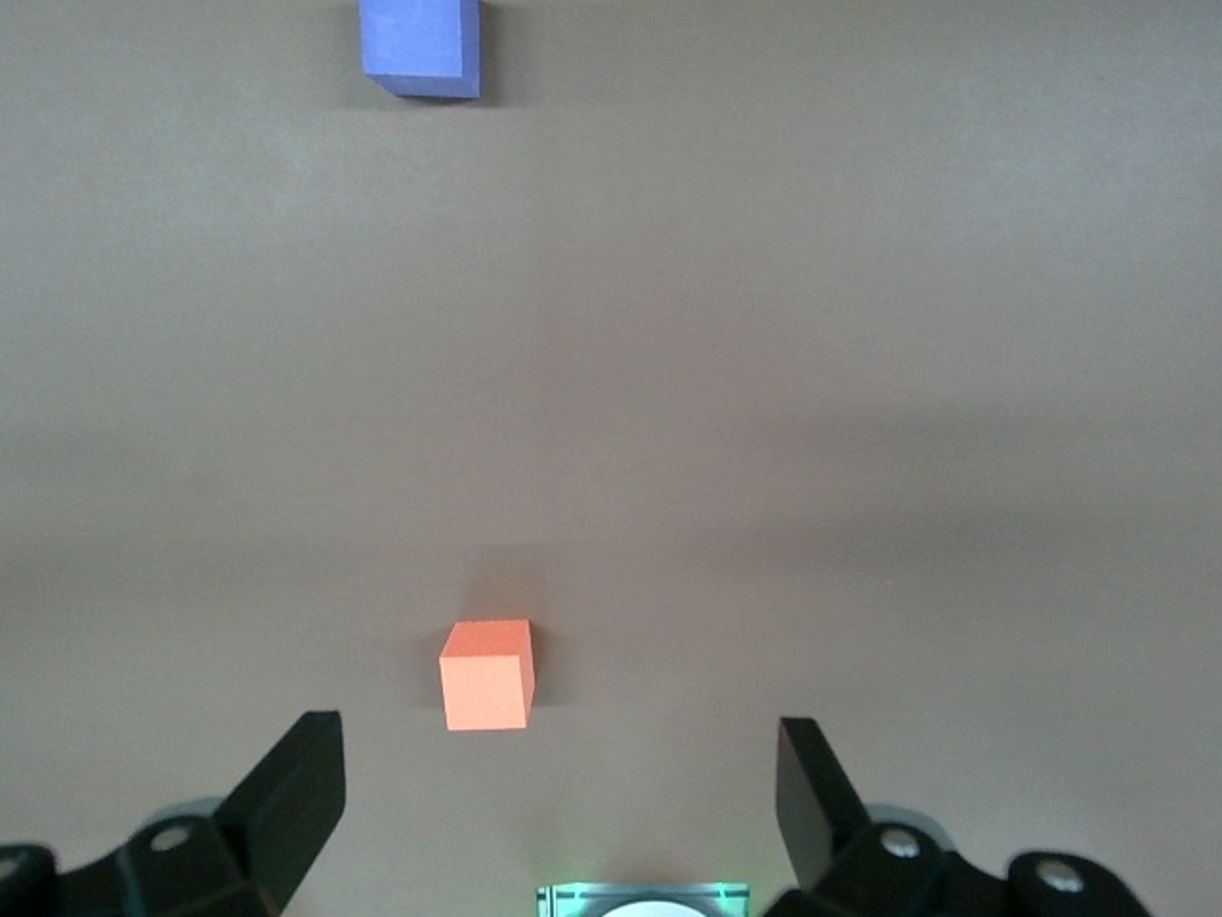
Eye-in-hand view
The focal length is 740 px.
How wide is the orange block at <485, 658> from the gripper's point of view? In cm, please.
7.0 cm
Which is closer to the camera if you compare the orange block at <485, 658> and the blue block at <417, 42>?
The blue block
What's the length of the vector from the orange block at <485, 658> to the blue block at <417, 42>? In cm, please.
41.3 cm
